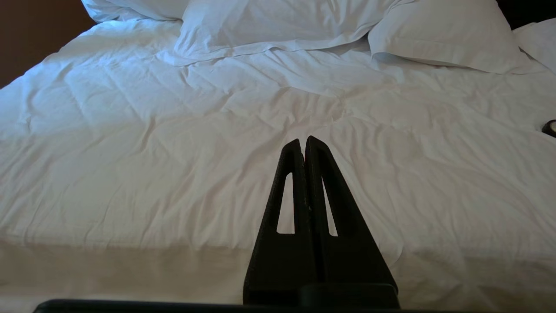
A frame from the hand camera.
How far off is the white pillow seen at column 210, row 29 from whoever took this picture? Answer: 34.4 inches
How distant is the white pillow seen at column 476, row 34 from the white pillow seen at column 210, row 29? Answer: 30.5 inches
